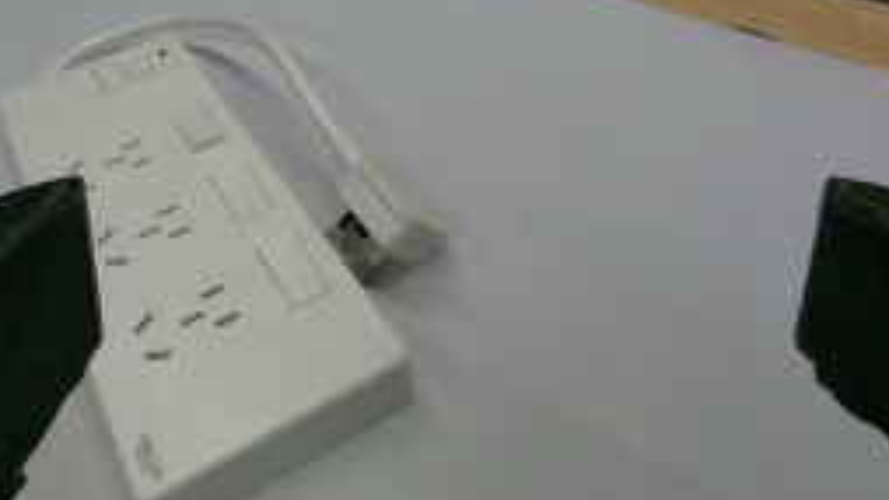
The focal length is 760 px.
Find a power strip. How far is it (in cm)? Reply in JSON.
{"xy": [250, 361], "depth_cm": 22.6}
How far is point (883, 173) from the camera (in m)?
0.299
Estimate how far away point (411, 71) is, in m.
0.369
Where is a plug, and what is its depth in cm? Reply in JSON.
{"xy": [386, 229], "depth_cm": 25.6}
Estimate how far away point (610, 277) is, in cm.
27.1
